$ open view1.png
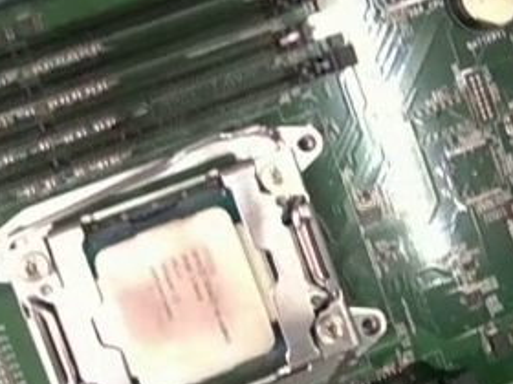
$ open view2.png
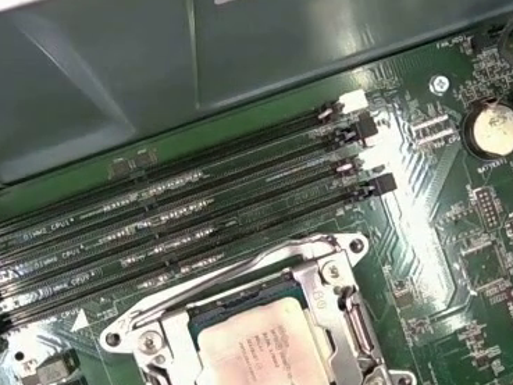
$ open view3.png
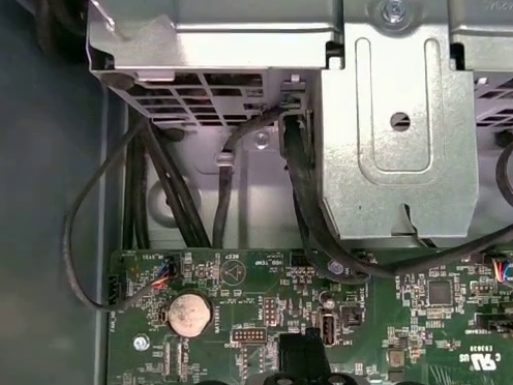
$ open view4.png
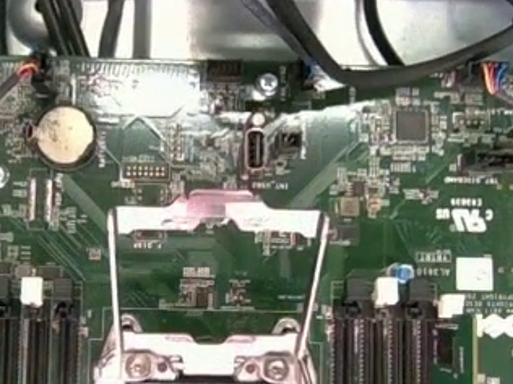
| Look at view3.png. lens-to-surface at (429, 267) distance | 7.6 inches |
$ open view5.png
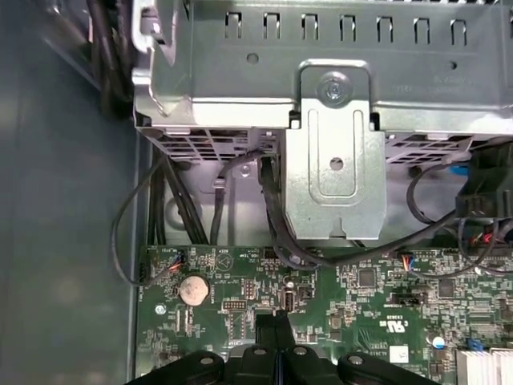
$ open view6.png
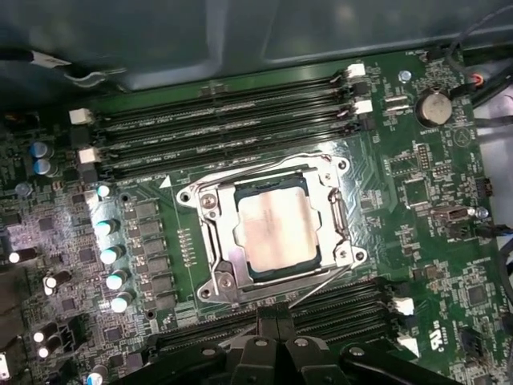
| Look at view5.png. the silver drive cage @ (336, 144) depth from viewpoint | 6.0 inches |
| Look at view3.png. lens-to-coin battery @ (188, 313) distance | 7.8 inches |
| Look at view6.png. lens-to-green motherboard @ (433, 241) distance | 7.9 inches |
